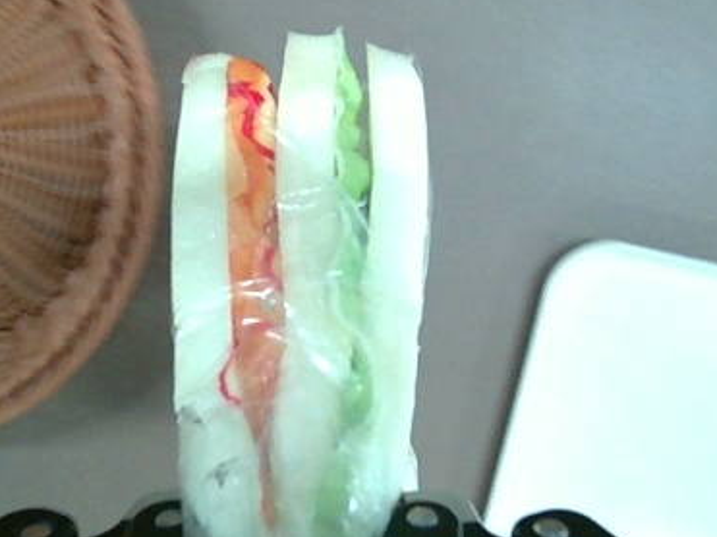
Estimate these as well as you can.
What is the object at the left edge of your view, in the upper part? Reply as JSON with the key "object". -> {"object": "brown wicker basket"}
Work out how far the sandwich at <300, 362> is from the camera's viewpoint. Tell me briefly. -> Roughly 0.129 m.
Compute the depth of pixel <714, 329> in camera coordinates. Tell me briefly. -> Roughly 0.400 m.
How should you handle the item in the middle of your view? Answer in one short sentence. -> Grip it gently, since it is soft and squeezing could crush it or push out the filling.
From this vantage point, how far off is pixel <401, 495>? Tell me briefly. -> Depth: 0.124 m.
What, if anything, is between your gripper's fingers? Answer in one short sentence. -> A sandwich in clear plastic wrap is between my gripper's fingers.
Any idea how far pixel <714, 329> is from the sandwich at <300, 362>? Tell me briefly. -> 0.338 m
